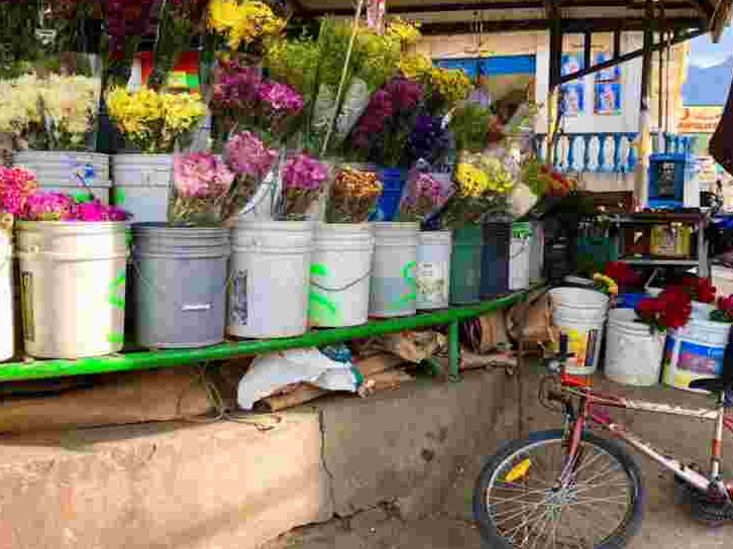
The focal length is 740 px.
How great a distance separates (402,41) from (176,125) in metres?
1.68

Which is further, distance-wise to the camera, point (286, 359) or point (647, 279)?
point (647, 279)

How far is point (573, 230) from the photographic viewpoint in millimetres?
6631

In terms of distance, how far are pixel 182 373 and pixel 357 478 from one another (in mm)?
963

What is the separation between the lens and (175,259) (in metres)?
2.92

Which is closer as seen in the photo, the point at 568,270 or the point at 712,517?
the point at 712,517

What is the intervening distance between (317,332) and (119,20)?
64.4 inches

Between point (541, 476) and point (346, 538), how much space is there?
96cm

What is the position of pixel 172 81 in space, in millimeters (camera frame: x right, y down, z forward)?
(-893, -892, 3480)

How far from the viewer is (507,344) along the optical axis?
474 centimetres

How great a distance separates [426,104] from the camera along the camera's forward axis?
4.10 m

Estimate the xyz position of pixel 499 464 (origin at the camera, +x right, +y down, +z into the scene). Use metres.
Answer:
(0.60, 0.87, 3.32)

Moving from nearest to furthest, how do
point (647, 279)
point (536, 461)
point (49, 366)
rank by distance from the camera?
point (49, 366) < point (536, 461) < point (647, 279)

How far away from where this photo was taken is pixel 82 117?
3053 millimetres

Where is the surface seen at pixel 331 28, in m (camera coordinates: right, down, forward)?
(-0.17, -1.20, 3.62)

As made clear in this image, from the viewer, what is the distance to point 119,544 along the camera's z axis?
2.85 meters

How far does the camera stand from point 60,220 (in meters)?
2.75

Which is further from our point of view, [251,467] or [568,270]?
[568,270]

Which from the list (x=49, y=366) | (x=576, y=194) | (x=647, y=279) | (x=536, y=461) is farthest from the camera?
(x=647, y=279)

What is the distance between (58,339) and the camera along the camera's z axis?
108 inches

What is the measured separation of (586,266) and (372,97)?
351 centimetres

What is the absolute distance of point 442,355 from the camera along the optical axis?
4.17 m

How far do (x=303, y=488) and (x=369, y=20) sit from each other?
262 centimetres
